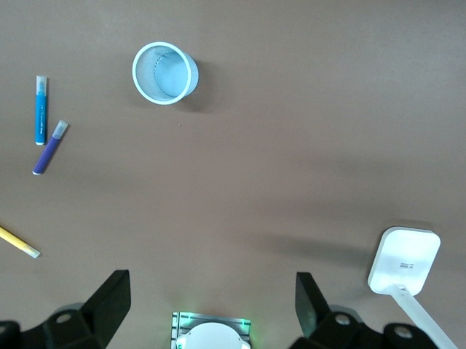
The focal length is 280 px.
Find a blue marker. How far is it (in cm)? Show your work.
Location: (41, 111)
Edges: (40, 145), (41, 76)
Size in the image = sqrt((41 - 40)^2 + (145 - 76)^2) = 69 px
True size ≈ 13.3 cm
Distance = focal length * true size / size in the image = 280 * 13.3 / 69 = 54.0 cm
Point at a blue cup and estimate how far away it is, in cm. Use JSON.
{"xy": [164, 72], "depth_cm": 51.2}
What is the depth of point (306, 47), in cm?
49.6
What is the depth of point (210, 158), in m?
0.567
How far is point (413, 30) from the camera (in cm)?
48.3
